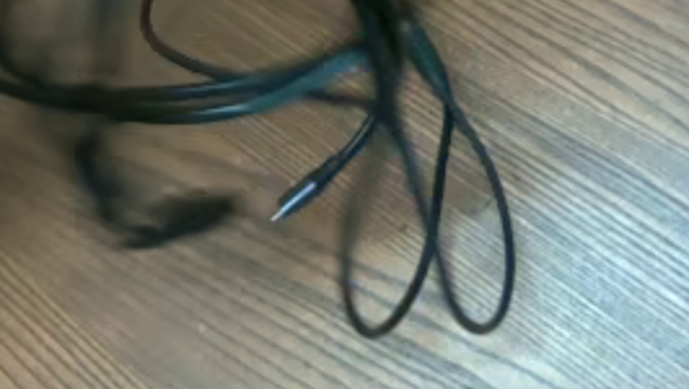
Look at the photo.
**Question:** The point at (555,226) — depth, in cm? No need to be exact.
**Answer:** 38 cm

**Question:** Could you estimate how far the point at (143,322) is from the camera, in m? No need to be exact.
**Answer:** 0.42 m

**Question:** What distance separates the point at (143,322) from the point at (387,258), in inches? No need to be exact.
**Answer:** 5 in

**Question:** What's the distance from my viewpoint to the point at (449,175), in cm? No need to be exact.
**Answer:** 39 cm

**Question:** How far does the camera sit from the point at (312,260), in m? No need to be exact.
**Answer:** 0.40 m

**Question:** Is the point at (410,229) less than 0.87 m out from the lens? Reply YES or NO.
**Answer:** YES

